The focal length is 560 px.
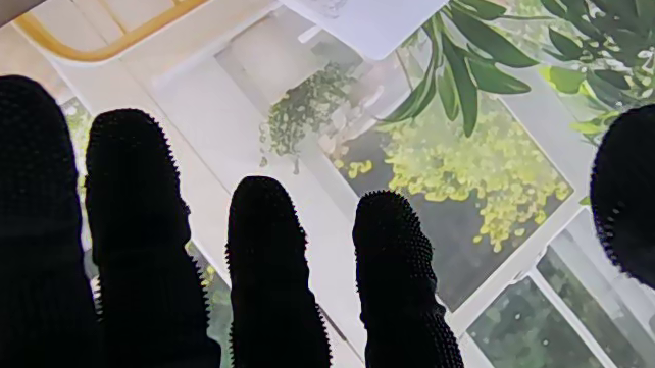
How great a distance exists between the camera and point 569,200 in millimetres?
549

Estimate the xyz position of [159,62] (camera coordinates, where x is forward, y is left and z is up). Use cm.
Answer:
(45.6, 14.2, 10.3)

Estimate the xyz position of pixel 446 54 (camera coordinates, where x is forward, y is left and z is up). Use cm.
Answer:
(53.1, -11.1, 12.3)

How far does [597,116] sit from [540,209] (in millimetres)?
120

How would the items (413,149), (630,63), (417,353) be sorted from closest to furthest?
1. (417,353)
2. (413,149)
3. (630,63)

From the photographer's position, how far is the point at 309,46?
49.3 cm

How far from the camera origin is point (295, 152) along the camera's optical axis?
47.6 centimetres

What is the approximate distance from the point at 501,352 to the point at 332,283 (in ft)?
0.534

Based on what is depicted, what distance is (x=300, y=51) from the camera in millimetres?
490

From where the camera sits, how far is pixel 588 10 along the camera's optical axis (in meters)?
0.592

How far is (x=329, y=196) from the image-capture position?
48.0cm

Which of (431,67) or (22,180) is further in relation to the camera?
(431,67)

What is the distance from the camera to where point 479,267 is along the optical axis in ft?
1.676

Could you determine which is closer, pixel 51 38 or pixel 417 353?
pixel 417 353

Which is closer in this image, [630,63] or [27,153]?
[27,153]

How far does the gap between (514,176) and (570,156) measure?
67 mm

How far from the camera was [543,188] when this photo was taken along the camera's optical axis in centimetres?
54.1

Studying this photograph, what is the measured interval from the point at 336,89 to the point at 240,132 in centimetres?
9.4

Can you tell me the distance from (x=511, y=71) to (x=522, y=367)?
0.271 m

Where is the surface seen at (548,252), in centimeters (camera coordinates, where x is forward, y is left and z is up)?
(53.4, -20.1, -6.2)

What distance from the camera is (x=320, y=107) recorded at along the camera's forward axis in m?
0.486

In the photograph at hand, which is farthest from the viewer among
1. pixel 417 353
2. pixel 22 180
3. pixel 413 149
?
pixel 413 149

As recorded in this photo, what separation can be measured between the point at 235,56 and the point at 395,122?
0.154 meters
